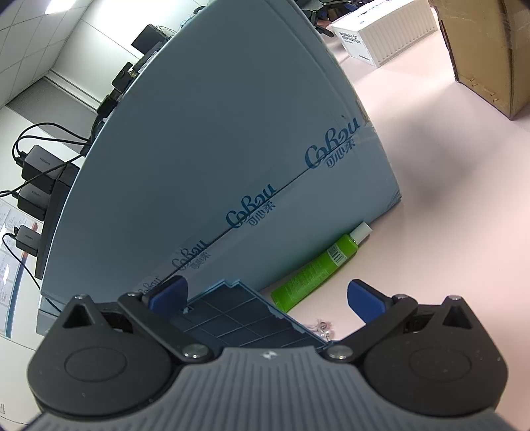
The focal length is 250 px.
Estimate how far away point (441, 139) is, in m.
0.306
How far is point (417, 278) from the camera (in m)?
0.264
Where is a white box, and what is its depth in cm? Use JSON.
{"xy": [384, 31], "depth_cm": 39.1}
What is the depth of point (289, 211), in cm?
27.4
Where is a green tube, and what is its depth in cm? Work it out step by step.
Pixel: (317, 269)
Endpoints: (315, 257), (330, 276)
Apparent size = √((330 - 315)² + (276 - 257)²) = 24 px
Real size ≈ 3.4 cm
Distance = focal length × real size / apparent size = 250 × 3.4 / 24 = 35.4 cm
